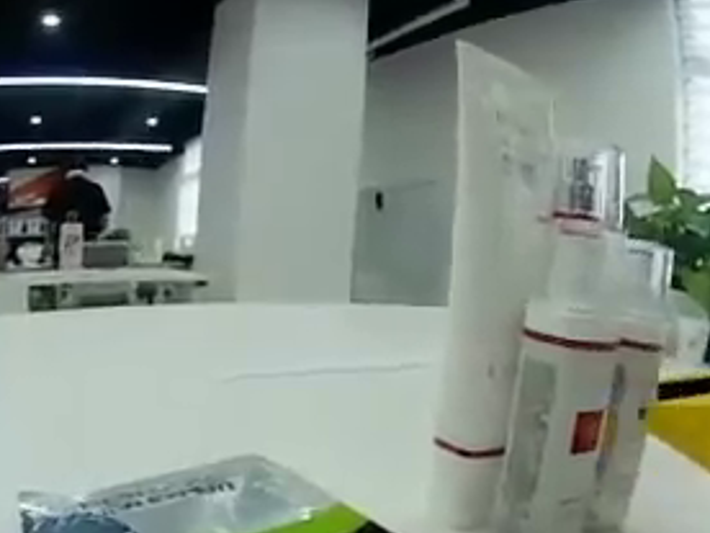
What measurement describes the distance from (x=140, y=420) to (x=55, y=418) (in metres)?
0.053

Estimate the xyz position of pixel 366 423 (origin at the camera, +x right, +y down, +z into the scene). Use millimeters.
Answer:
(7, 94, 317)

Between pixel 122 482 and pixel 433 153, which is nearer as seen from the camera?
pixel 122 482

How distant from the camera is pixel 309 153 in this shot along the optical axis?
9.448ft

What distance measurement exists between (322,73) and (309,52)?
5.46 inches

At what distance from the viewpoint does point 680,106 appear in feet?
7.116

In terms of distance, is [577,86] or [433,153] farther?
[433,153]

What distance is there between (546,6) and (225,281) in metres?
2.471

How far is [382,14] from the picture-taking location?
347.1 centimetres

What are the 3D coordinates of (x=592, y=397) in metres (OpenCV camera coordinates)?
(0.080, 0.039, 0.167)

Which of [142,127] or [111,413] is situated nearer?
[111,413]

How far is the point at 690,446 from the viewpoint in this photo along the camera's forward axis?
169 mm

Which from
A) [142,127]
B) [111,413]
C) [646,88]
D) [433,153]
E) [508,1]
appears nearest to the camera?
[111,413]

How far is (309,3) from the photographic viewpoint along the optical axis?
2.859m

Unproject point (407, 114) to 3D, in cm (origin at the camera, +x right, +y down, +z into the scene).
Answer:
(37.1, -107.8, 371.6)

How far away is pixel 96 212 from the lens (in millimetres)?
3027

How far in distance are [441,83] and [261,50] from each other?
1.275m

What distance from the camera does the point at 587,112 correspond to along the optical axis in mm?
2599

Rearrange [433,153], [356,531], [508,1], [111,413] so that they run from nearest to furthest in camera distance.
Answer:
[356,531] < [111,413] < [508,1] < [433,153]

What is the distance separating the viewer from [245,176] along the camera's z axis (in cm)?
271.7

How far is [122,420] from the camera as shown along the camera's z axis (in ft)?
0.926

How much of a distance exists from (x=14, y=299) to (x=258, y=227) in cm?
124.8

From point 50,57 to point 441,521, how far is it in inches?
188.14
